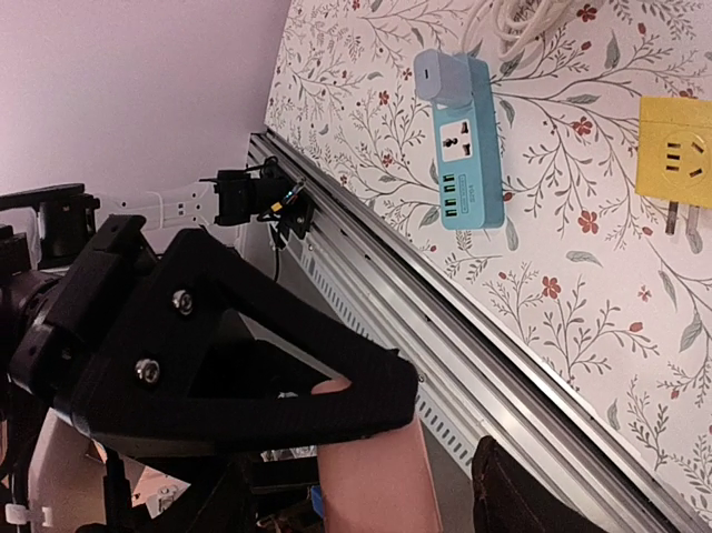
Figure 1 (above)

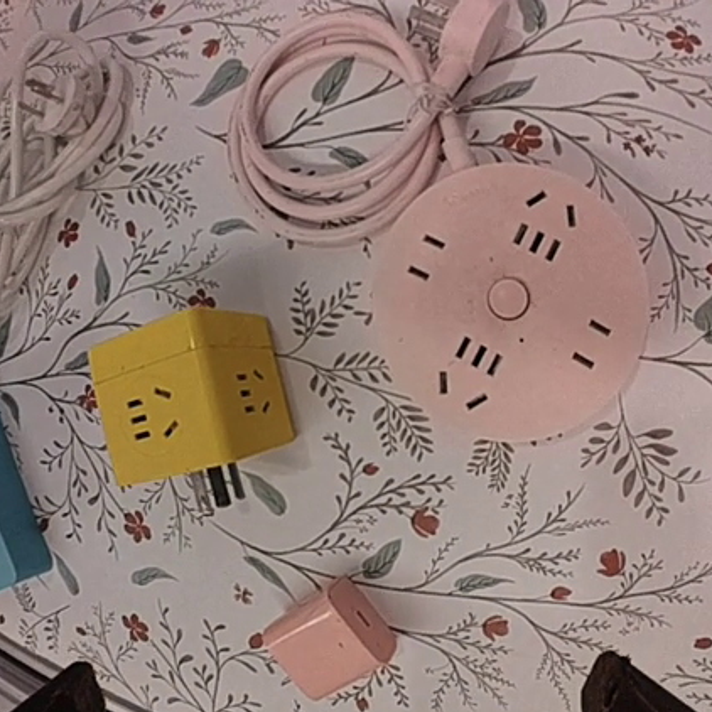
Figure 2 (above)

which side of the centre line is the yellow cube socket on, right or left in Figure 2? left
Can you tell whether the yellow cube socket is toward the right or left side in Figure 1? right
